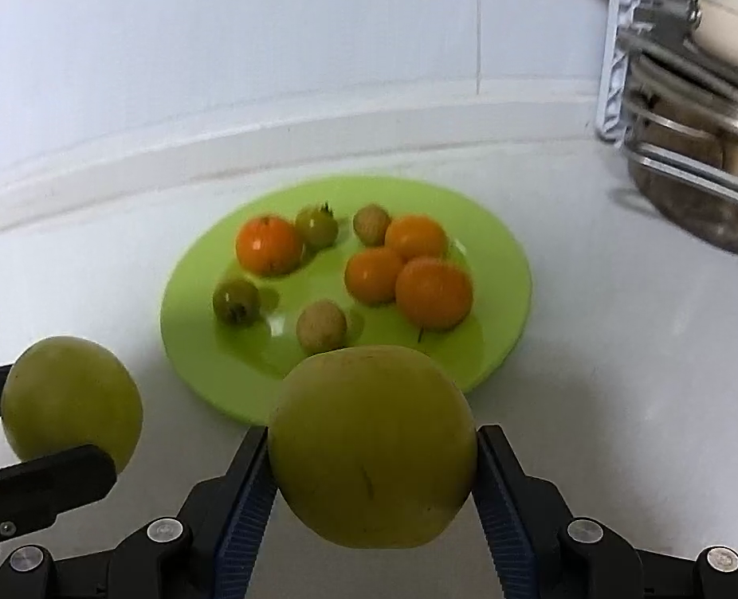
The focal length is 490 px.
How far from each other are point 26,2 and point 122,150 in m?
0.181

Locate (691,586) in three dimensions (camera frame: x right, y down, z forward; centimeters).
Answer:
(5.5, 4.9, 6.0)

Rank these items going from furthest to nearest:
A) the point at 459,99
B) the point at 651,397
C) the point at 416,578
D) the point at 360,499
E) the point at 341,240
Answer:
1. the point at 459,99
2. the point at 341,240
3. the point at 651,397
4. the point at 416,578
5. the point at 360,499

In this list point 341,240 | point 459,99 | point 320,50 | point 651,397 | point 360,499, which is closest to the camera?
point 360,499

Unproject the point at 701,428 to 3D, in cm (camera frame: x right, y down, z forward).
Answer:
(17.4, 6.8, 20.8)

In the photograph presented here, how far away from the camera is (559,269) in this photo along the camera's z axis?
0.305 m

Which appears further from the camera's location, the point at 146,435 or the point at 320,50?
the point at 320,50

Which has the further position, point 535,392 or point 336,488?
point 535,392

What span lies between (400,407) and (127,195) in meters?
0.431

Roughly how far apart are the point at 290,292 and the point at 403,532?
22.1 centimetres

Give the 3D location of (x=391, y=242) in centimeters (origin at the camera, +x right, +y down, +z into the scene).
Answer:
(1.4, -3.5, 29.7)

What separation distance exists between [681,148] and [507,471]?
1.016 ft

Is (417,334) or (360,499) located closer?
(360,499)

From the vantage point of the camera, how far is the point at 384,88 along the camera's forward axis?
412 millimetres

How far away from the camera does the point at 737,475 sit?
18.4cm

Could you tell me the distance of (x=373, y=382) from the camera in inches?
3.94

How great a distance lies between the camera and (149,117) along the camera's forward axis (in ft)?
1.310

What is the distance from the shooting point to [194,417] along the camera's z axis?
24.4 centimetres

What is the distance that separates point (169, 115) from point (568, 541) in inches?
17.64

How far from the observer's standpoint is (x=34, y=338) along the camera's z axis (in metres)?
0.298

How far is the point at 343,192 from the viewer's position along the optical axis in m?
0.359

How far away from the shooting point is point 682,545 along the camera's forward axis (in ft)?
0.545

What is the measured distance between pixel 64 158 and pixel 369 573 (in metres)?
0.457
